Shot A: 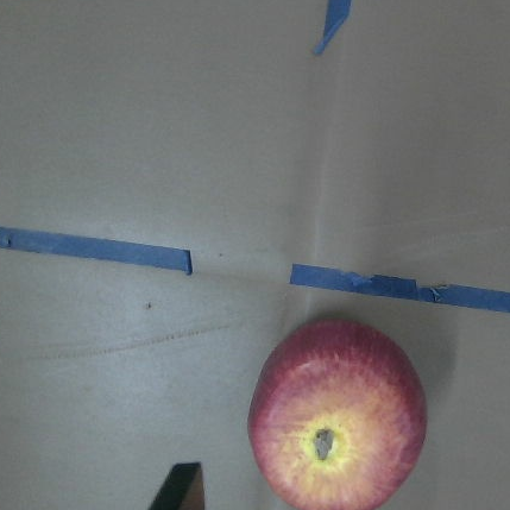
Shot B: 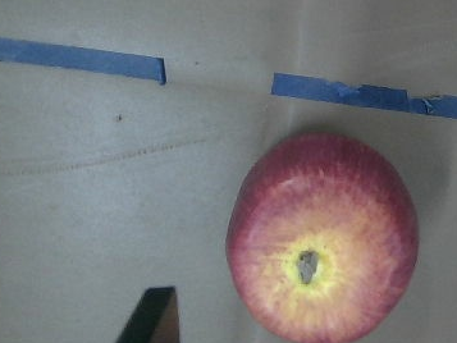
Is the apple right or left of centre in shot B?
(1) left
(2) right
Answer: 2
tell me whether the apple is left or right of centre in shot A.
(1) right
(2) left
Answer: 1
